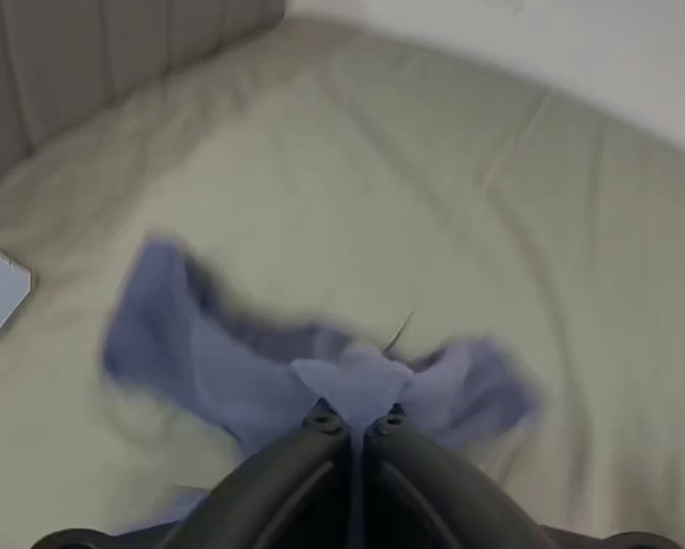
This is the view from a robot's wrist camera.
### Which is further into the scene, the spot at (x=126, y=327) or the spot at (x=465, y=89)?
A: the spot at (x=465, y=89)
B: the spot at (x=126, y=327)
A

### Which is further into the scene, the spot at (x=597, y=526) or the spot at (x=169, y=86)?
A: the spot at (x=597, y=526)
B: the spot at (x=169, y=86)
B

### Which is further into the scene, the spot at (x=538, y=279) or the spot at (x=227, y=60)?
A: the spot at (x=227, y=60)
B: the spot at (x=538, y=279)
A

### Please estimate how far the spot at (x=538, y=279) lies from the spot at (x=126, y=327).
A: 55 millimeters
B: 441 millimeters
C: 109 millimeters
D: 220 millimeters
B

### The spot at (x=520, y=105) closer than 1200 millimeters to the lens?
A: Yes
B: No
A

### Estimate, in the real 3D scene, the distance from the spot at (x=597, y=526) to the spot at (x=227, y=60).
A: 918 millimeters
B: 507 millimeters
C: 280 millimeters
A

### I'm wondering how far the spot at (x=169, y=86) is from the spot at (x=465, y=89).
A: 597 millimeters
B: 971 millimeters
A

